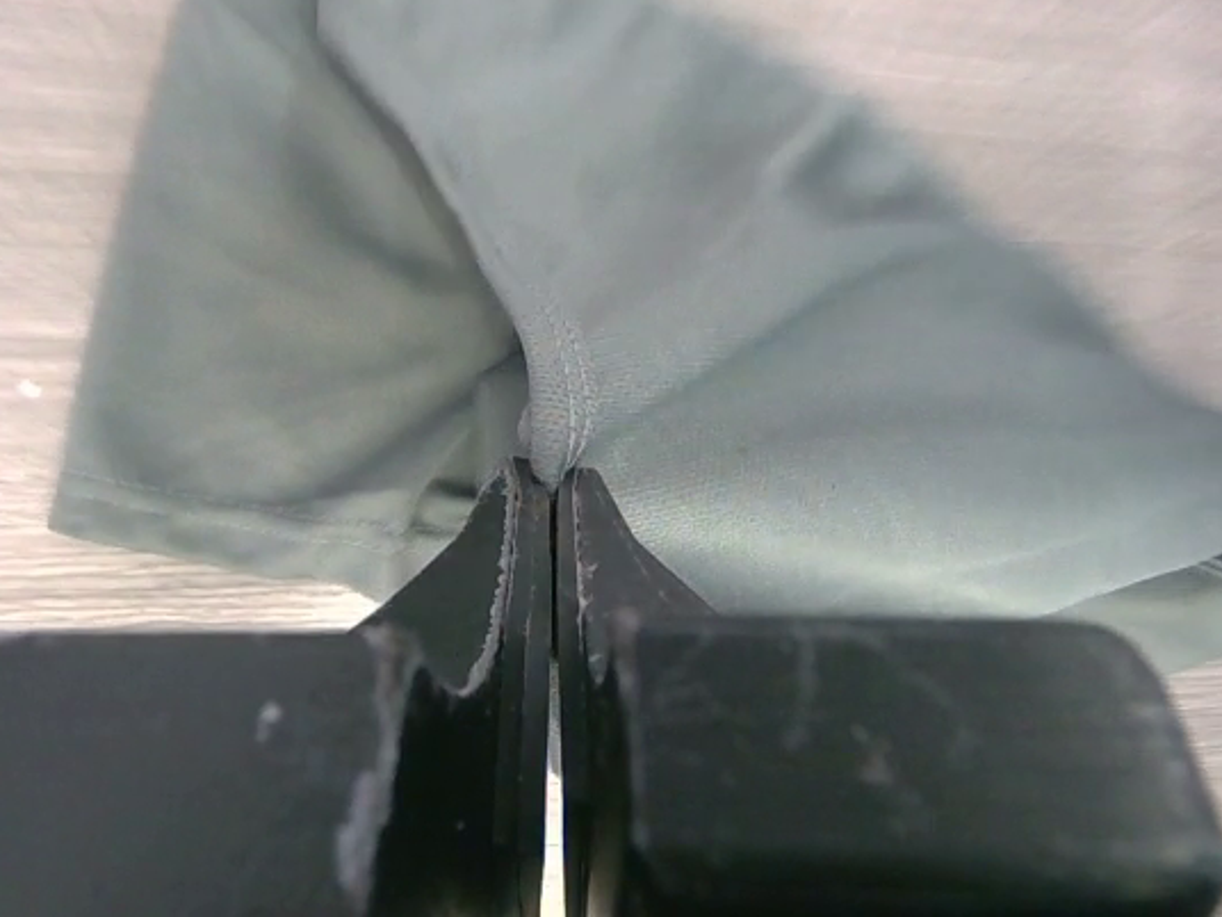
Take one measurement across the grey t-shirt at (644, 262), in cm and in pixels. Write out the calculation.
Real size ≈ 33.3 cm
Opposite edges: (138, 163), (1131, 358)
Apparent size = √((1131 − 138)² + (358 − 163)²) = 1012 px
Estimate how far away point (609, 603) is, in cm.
8.7
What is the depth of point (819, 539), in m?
0.260
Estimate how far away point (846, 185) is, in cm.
28.8
